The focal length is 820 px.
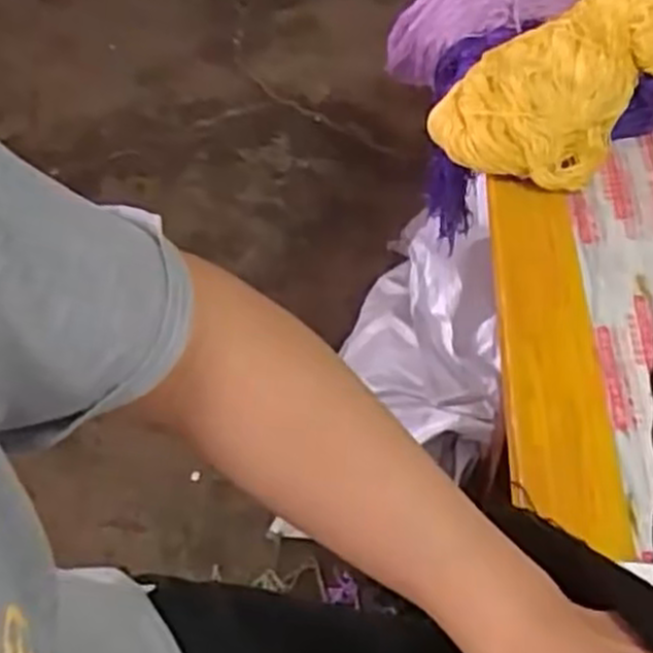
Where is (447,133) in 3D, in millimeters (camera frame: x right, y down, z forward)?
(100, -160, 663)

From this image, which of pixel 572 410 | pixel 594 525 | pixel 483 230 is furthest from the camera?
pixel 483 230

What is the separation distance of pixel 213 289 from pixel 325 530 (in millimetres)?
126

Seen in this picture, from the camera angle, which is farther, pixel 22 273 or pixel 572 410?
pixel 572 410

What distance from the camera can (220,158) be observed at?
5.339ft

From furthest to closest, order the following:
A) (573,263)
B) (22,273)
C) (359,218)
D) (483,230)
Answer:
(359,218) > (483,230) > (573,263) > (22,273)

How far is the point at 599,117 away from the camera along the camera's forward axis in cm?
65.9

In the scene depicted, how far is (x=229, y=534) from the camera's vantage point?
3.837 feet

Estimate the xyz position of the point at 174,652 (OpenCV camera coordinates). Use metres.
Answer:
(-0.084, 0.184, 0.500)

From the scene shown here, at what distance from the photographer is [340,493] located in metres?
0.392

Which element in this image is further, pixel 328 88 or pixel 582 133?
pixel 328 88

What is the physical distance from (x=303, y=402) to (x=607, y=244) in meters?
0.326

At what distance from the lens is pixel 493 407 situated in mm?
999

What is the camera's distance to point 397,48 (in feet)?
2.729

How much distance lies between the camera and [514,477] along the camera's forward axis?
504 mm

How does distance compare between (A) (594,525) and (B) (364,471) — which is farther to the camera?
(A) (594,525)

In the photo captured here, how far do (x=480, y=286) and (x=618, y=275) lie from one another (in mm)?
297

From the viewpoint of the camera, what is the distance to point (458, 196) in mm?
726

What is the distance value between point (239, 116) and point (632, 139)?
116.3 centimetres

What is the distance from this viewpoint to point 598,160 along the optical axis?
2.190ft

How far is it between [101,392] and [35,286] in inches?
3.08

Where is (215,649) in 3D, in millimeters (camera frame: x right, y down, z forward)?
(-72, 215, 588)

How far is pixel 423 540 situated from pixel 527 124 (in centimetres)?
37.6
